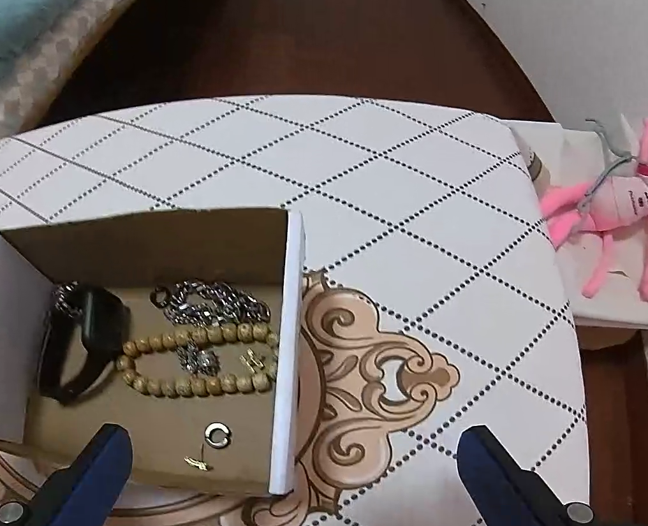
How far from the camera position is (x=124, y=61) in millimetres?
1133

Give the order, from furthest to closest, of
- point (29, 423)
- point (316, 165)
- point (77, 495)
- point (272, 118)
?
1. point (272, 118)
2. point (316, 165)
3. point (29, 423)
4. point (77, 495)

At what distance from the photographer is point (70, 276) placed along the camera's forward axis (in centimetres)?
20.8

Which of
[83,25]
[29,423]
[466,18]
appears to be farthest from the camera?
[466,18]

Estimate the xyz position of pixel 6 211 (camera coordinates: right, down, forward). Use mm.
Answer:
(-274, -57, 260)

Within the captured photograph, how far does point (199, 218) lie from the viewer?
0.173 meters

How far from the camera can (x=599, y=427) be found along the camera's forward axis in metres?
0.576

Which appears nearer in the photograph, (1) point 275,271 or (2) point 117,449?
(2) point 117,449

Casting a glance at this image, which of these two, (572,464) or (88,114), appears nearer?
(572,464)

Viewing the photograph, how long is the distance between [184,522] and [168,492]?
0.060 ft

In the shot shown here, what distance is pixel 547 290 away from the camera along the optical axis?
0.762 feet

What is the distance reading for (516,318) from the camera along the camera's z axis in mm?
222

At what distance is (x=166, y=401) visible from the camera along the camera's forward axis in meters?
0.190

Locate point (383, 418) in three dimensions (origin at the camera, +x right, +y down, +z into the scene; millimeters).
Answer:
(32, 80, 191)

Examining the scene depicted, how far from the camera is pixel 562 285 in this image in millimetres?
235

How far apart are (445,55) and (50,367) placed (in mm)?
1363

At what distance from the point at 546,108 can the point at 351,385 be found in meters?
1.077

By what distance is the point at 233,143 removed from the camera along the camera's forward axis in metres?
0.287

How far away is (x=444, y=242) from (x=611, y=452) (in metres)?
0.683

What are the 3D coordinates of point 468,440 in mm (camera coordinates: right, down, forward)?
(42, 49, 99)

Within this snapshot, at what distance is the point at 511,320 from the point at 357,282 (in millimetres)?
99

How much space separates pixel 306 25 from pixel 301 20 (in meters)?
0.052

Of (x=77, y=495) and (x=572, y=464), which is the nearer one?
(x=77, y=495)
